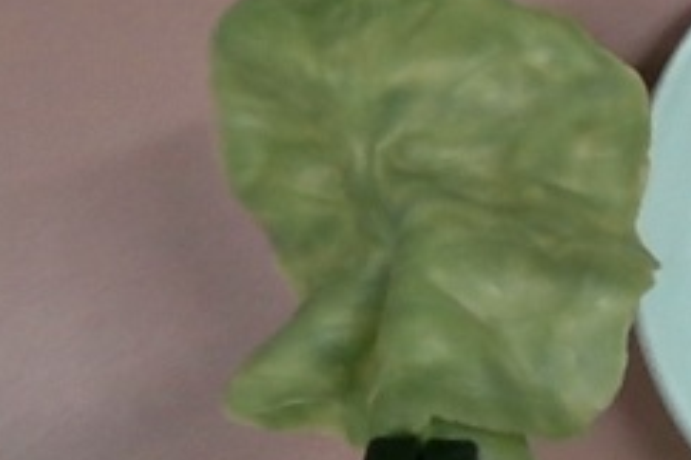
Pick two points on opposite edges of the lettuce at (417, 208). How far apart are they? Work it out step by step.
True size ≈ 7.6 cm
Edge pixels: (308, 427), (520, 3)
Size in the image = √((520 - 308)² + (427 - 3)²) = 474 px
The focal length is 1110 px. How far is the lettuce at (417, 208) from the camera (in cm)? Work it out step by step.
Distance = focal length · true size / size in the image = 1110 · 7.6 / 474 = 17.8 cm
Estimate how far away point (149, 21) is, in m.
0.342
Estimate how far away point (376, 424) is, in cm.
15.6
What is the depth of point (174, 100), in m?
0.339
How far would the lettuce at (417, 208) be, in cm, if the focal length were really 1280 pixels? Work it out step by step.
Distance = focal length · true size / size in the image = 1280 · 7.6 / 474 = 20.5 cm
